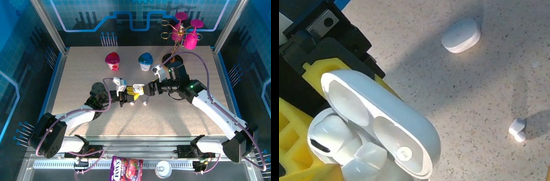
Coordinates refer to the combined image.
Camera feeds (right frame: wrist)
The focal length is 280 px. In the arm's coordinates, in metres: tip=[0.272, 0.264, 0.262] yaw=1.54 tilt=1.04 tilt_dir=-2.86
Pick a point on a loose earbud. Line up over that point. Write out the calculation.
Loose earbud: at (517, 129)
Where the gripper would land: (444, 177)
Error right in the picture ≈ -0.026 m, ignoring height (the point only appears right of the landing spot because of the viewpoint)
Error up in the picture ≈ 0.085 m
Picture right, in the arm's axes = (cos(yaw), sin(yaw)) = (cos(1.54), sin(1.54)) = (0.031, 1.000)
Picture up, in the arm's axes = (-sin(yaw), cos(yaw)) = (-1.000, 0.031)
Move = error right × picture right + error up × picture up = -0.026 × (0.031, 1.000) + 0.085 × (-1.000, 0.031) = (-0.086, -0.023) m
Goal = tip + move = (0.272, 0.264) + (-0.086, -0.023) = (0.186, 0.241) m
Length of the move = √((-0.086)² + (-0.023)²) = 0.089 m
Lined up to begin with (within 0.02 m)? 0.089 ≥ 0.02, so no
